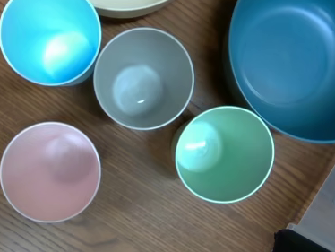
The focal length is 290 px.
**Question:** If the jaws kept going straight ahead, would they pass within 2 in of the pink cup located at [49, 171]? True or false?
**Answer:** False

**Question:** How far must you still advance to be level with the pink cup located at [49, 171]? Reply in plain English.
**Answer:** The along-axis distance from the fingertips to the pink cup located at [49, 171] works out to 0.177 m.

